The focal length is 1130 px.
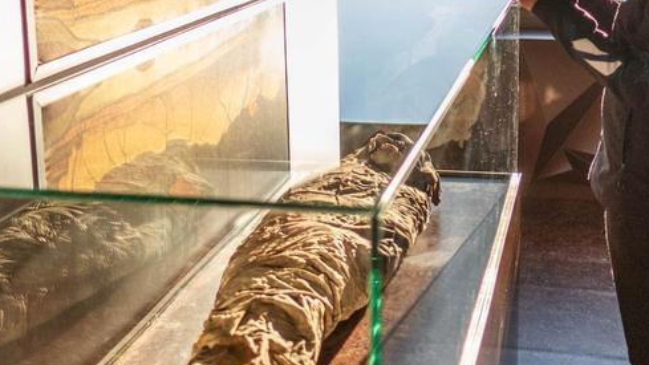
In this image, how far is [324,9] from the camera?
114 inches

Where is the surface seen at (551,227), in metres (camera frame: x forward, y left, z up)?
(4.88, -0.97, -0.19)

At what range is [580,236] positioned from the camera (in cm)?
474

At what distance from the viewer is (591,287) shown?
415 cm

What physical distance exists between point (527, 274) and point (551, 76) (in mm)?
1156

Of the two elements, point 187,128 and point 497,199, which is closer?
point 187,128

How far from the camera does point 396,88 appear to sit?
177 centimetres

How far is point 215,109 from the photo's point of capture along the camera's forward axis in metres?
1.79

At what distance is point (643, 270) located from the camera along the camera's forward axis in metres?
2.28

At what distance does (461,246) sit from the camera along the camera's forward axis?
1.62 m

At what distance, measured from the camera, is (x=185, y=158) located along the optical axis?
1.34m

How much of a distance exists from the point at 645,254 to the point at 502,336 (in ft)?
1.08

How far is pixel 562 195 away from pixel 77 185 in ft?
14.3

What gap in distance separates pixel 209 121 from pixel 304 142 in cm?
18

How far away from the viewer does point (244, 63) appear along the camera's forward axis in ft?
7.20

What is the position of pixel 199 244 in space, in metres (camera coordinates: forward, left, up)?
(1.16, 0.13, -0.06)

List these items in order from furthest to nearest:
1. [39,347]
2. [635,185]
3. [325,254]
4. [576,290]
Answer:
[576,290] > [635,185] > [39,347] > [325,254]

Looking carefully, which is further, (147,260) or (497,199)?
(497,199)

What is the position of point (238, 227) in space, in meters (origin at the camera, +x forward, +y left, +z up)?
(1.09, 0.08, -0.04)

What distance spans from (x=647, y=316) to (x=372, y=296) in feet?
4.96

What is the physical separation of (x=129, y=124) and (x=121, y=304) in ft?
1.23

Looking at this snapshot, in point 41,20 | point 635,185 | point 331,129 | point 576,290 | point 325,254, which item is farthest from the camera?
point 576,290
